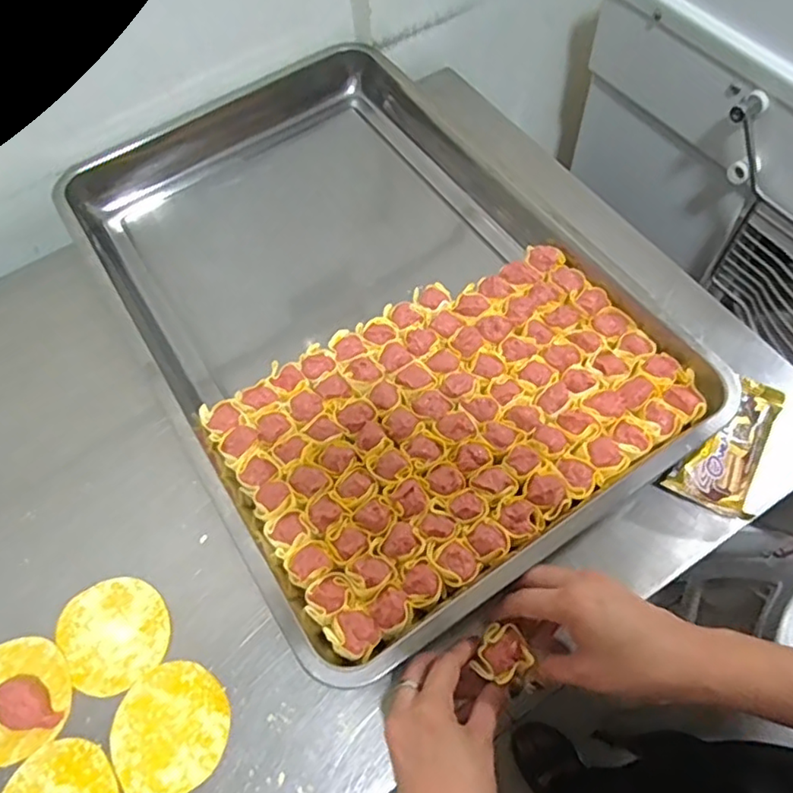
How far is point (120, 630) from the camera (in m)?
0.463
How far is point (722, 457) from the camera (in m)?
0.474
